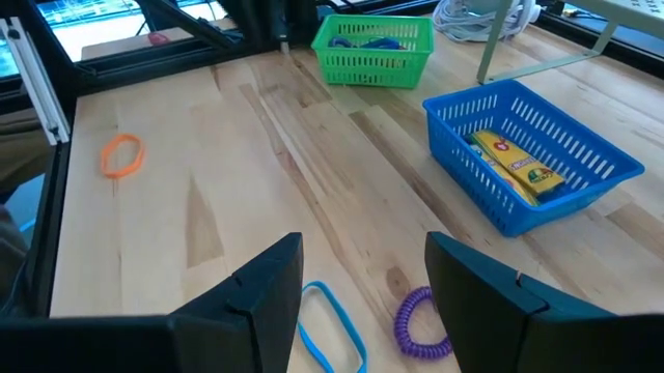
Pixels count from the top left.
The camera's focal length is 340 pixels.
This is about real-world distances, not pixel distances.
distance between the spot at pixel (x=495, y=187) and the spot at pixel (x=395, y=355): 15 centimeters
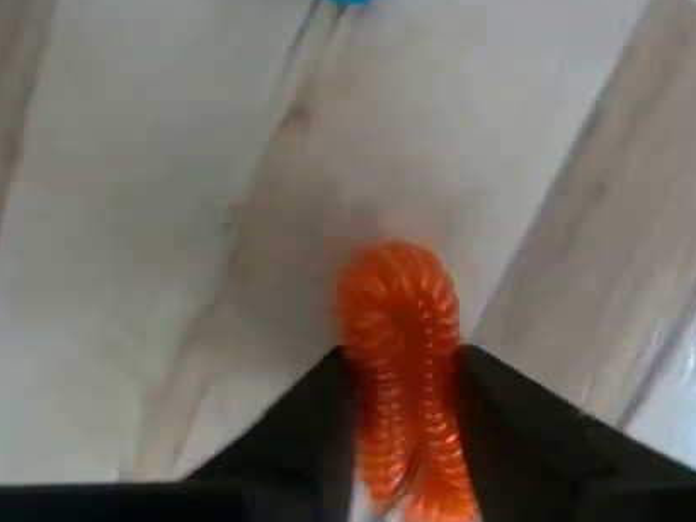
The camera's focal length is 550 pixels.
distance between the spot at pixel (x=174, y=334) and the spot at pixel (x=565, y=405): 6 centimeters
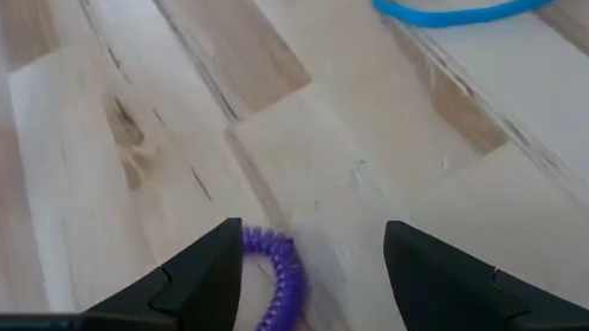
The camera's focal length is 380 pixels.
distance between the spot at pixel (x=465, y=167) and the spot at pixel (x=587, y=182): 4 centimeters
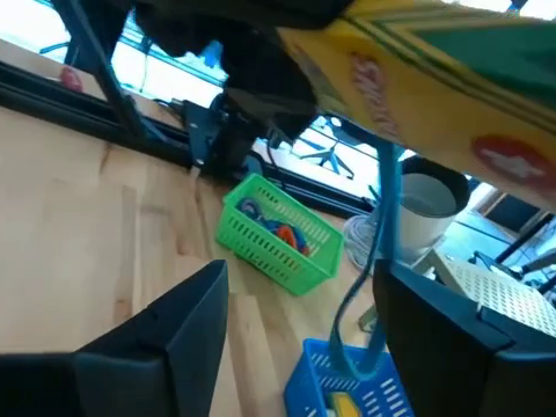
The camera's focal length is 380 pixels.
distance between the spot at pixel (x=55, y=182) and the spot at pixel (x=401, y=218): 43 centimeters
